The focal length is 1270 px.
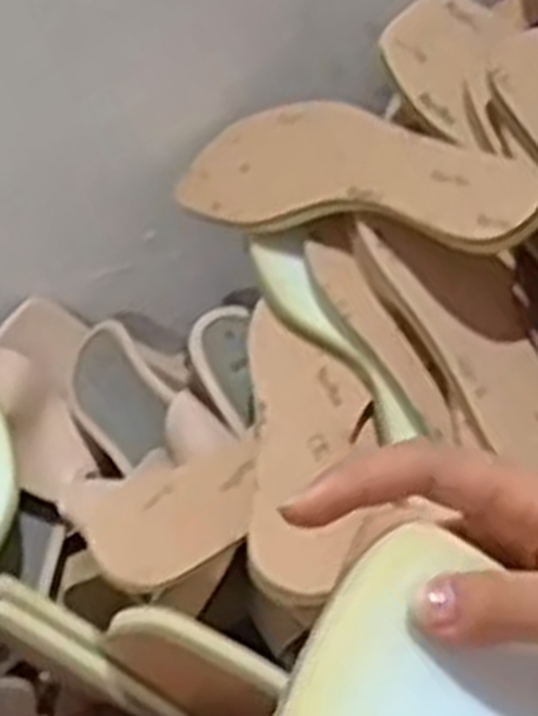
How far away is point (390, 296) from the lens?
65.4 centimetres

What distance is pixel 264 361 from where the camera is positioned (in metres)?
0.67

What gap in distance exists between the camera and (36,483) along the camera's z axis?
2.371 ft

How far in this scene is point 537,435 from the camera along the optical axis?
58.8cm

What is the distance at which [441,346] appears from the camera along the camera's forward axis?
2.055 ft

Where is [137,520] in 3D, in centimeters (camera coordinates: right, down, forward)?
(-6.1, 7.6, 59.0)

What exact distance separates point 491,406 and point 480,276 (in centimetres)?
7.3

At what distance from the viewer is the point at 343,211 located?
2.233 ft

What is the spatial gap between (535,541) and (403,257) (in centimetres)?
33.3

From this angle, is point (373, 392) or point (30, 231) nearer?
point (373, 392)

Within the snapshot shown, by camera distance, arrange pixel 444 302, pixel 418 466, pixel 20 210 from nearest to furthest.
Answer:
pixel 418 466 → pixel 444 302 → pixel 20 210

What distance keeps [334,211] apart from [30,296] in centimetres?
22.8

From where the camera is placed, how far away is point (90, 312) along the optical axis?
829 millimetres

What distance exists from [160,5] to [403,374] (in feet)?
0.84

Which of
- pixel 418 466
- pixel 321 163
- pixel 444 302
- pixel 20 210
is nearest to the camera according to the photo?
pixel 418 466

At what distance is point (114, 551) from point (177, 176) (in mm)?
302

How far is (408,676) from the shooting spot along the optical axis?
31.4 centimetres

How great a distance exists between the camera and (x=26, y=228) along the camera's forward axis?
2.598 feet

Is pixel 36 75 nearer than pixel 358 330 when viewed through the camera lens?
No

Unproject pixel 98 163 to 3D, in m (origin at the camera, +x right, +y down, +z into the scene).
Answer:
(-0.100, -0.114, 0.786)

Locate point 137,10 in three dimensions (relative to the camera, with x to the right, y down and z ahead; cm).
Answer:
(-7.1, -18.8, 73.1)

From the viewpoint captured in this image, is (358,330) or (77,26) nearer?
(358,330)

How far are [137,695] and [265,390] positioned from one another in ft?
0.55
